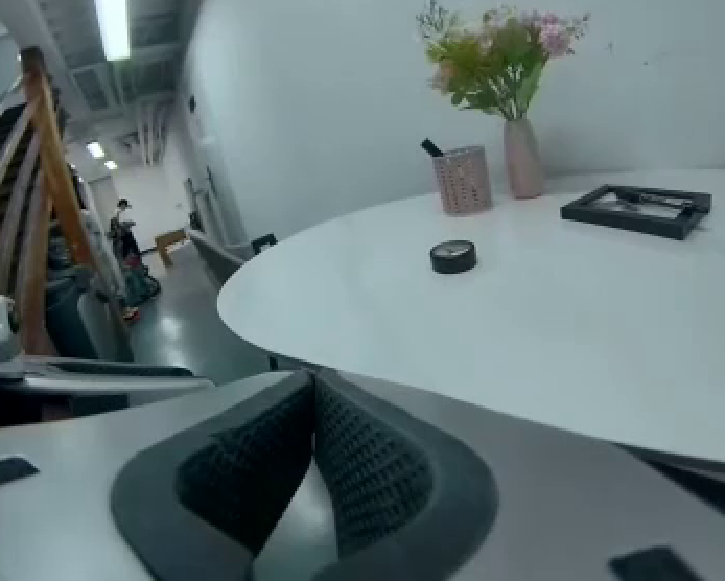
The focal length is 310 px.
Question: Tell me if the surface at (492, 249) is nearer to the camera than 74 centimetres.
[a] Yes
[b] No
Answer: [a] Yes

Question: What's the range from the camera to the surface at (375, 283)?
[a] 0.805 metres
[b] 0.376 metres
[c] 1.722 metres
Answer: [b] 0.376 metres

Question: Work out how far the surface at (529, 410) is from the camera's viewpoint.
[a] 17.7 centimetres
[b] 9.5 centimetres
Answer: [a] 17.7 centimetres

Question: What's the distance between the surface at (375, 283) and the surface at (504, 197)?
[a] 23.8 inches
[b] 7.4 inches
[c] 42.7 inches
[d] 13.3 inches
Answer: [d] 13.3 inches

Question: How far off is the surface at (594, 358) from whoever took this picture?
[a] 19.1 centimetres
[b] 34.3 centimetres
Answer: [a] 19.1 centimetres

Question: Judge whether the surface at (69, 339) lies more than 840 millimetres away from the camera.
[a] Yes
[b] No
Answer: [a] Yes

